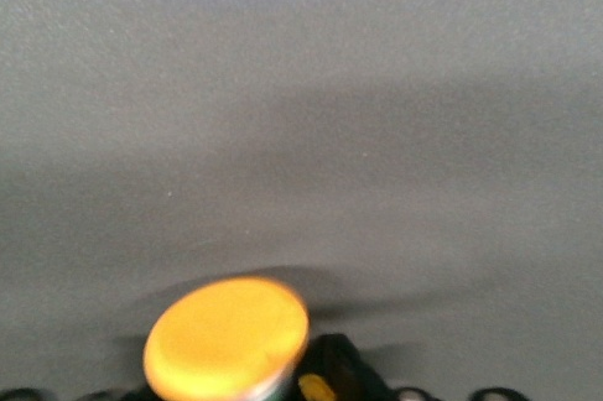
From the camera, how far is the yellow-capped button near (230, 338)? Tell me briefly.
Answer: The yellow-capped button near (230, 338) lies at roughly 11.9 centimeters from the camera.
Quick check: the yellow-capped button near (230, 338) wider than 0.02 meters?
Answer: yes
